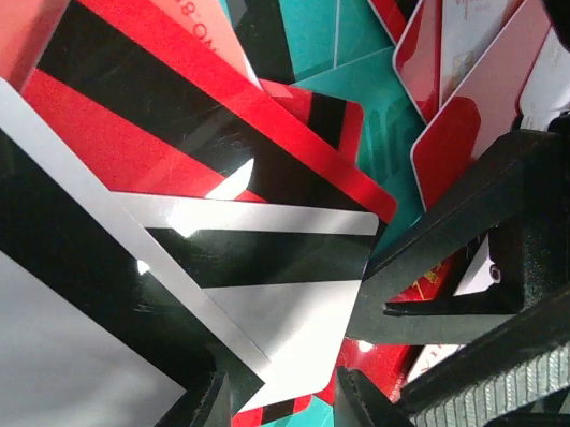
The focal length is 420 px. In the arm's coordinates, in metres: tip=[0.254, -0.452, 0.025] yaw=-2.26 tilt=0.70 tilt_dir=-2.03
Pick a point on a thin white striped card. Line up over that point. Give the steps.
Thin white striped card: pixel (287, 304)
Spot straight below the gripper: (259, 377)
Offset right in the picture ≈ 0.007 m
Offset up in the picture ≈ 0.018 m
Picture right, in the arm's axes = (cos(yaw), sin(yaw)) = (cos(-2.26), sin(-2.26)) = (-0.636, -0.772)
Picture up, in the arm's axes = (-sin(yaw), cos(yaw)) = (0.772, -0.636)
Move = offset right × picture right + offset up × picture up = 0.007 × (-0.636, -0.772) + 0.018 × (0.772, -0.636) = (0.009, -0.017) m
Target = tip + move = (0.254, -0.452) + (0.009, -0.017) = (0.263, -0.469) m
Length of the move = √(0.009² + (-0.017)²) = 0.019 m
Lined up before moving (within 0.02 m)? 0.019 < 0.02, so yes
